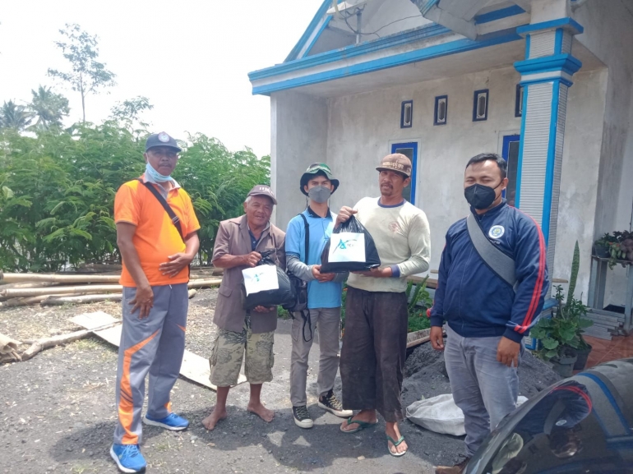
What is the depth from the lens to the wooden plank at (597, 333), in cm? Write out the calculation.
Edges: (584, 330), (612, 336)
Real span parallel to the image plane ≈ 34.9 cm
Apparent span = sqrt((612 - 584)^2 + (336 - 330)^2) = 29 px
Focal length ≈ 460 px
Depth = focal length * real span / apparent span = 460 * 34.9 / 29 = 553.6 cm
